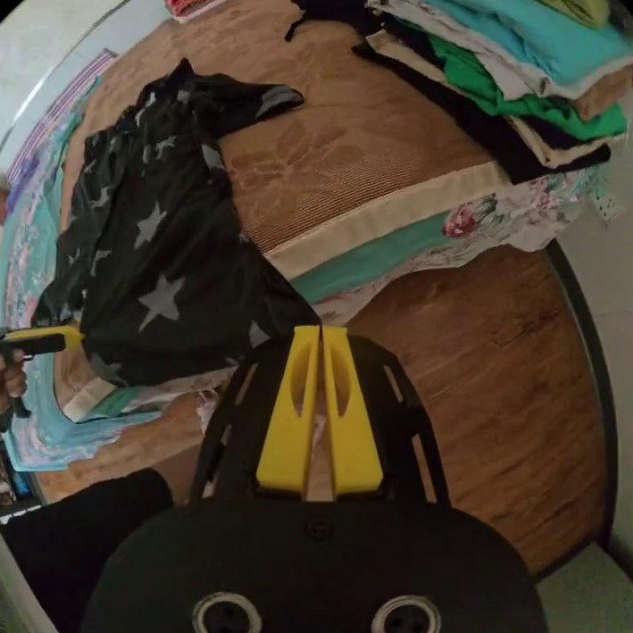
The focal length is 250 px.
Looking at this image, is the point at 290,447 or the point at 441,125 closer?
the point at 290,447

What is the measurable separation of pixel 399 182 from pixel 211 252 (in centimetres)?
21.3

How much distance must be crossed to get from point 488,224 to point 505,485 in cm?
92.7

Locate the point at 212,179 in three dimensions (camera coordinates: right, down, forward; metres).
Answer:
(-0.135, -0.180, 0.284)

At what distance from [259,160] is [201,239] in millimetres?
127

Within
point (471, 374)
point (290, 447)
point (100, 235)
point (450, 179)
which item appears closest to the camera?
point (290, 447)

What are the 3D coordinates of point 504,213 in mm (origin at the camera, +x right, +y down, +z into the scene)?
(254, -143, 268)

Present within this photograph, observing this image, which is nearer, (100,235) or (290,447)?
(290,447)

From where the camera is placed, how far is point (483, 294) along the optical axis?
716 millimetres

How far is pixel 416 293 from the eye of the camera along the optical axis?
0.756 m

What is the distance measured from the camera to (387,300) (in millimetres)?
771

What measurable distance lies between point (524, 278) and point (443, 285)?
0.325 metres

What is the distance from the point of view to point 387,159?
237 mm

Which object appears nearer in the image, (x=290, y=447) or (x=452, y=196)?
(x=290, y=447)

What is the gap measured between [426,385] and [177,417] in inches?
36.86

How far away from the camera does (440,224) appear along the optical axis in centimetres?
25.8

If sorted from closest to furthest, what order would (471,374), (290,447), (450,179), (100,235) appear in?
1. (290,447)
2. (450,179)
3. (100,235)
4. (471,374)

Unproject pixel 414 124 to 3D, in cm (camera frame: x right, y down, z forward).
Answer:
(11.9, -23.5, 24.2)

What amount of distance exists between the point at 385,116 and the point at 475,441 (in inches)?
35.41

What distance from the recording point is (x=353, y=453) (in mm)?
63

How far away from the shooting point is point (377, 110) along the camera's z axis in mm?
256

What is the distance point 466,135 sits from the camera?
22.8 cm

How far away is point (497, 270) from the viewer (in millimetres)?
713
